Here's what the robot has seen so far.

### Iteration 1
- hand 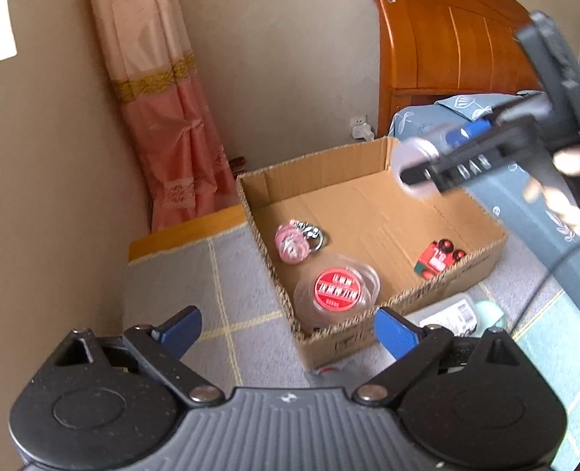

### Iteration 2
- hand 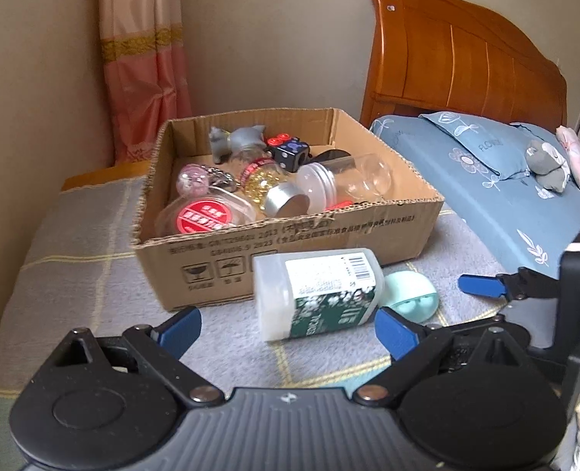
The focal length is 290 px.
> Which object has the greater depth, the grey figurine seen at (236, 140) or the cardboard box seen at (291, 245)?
the grey figurine
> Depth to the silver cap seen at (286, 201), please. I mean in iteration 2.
about 24.6 centimetres
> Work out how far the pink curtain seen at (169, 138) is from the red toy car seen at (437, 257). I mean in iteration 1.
about 69.1 centimetres
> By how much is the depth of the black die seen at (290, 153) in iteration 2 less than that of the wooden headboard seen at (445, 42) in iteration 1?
49.5 centimetres
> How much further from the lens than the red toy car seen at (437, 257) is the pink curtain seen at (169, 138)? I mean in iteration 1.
about 40.5 centimetres
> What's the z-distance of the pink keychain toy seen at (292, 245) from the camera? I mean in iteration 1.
about 31.3 centimetres
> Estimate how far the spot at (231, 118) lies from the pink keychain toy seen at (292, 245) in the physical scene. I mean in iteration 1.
about 86.5 centimetres
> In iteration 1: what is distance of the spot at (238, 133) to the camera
about 106.0 centimetres
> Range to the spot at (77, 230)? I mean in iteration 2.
about 27.2 centimetres
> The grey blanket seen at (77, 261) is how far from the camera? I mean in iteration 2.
about 24.0 centimetres
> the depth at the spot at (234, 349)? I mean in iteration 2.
about 20.0 centimetres
